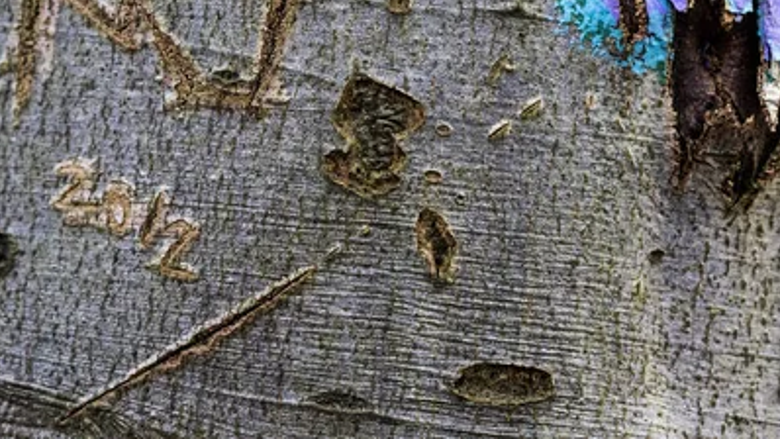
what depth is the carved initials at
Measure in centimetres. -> about 57 cm
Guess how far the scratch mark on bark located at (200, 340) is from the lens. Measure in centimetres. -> about 56 cm
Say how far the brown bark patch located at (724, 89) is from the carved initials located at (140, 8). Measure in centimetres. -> about 18 cm
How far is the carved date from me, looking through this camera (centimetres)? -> about 57 cm
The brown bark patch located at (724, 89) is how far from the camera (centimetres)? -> about 57 cm
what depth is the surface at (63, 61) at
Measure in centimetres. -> about 58 cm
